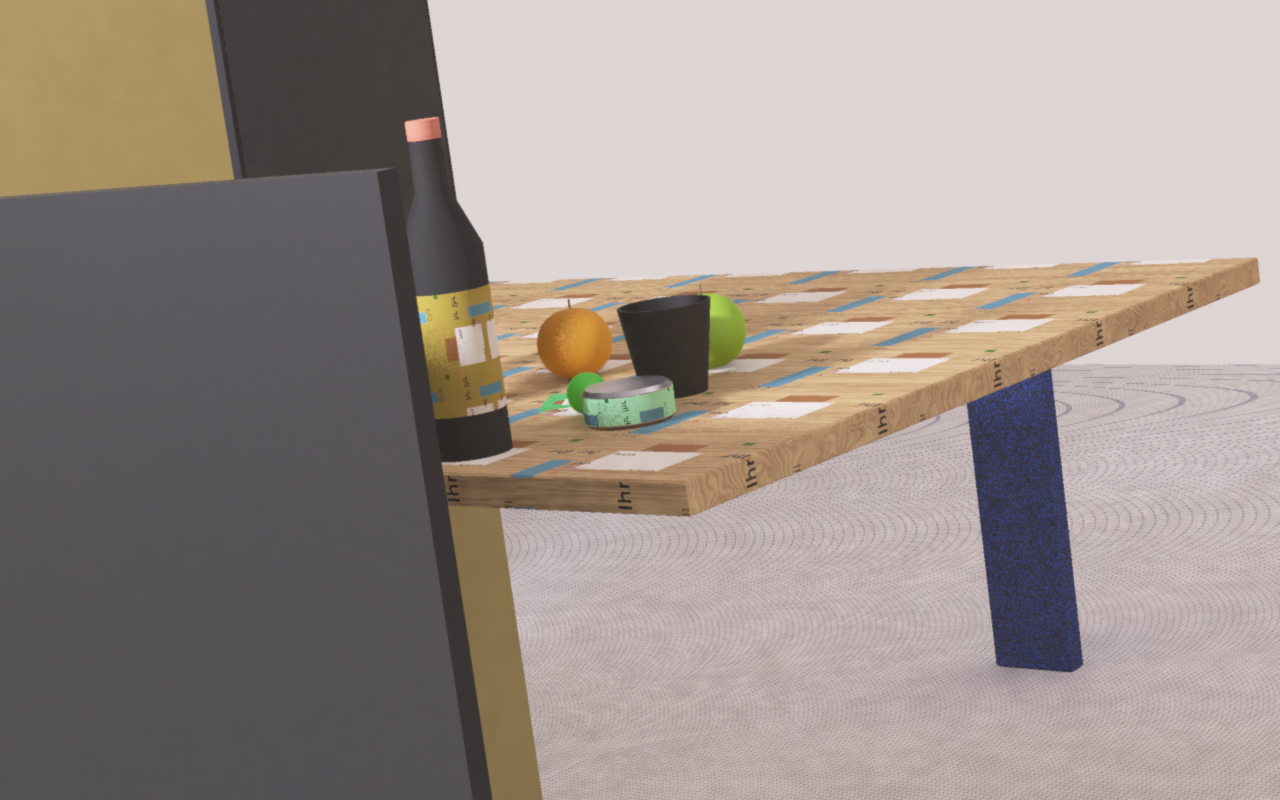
How far is the point at [458, 387] from where the picture was taken (metres)?
approximately 2.24 m

the point at [980, 569] further from lens than the bottle @ [454, 309]
(Y/N)
Y

Depth reading at the point at [626, 400] (metres)?
approximately 2.29 m

distance camera the cup @ [670, 340]
[metres]
approximately 2.40 m

Is the point at [452, 269] located more distant from the camera compared to the point at [106, 132]? (Y/N)
N

How much more distant from the viewpoint is the point at [555, 288] than the can @ [628, 403] (metres)?
approximately 1.09 m

What distance is there between the bottle @ [454, 309] and the point at [980, 569] (metres)?
approximately 3.10 m

